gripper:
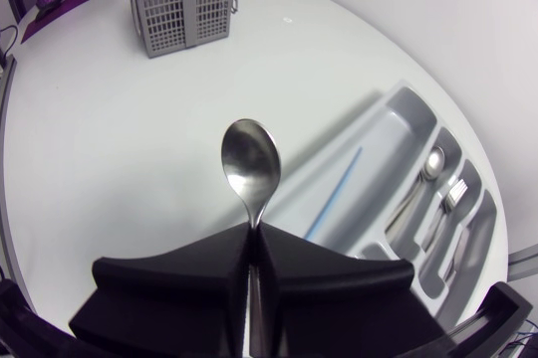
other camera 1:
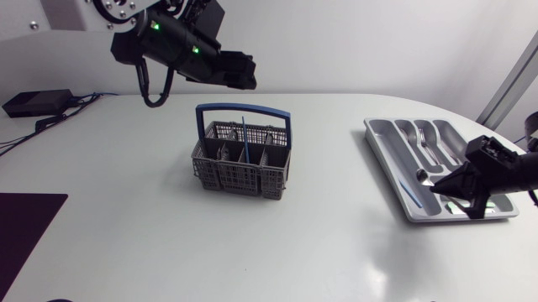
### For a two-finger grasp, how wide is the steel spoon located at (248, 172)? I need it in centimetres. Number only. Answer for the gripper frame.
2.5

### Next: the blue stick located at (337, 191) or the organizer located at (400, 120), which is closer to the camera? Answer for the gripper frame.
blue stick

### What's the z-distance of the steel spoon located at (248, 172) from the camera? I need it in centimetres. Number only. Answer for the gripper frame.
10.3

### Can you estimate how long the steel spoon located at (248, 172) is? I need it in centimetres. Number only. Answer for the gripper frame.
3.8

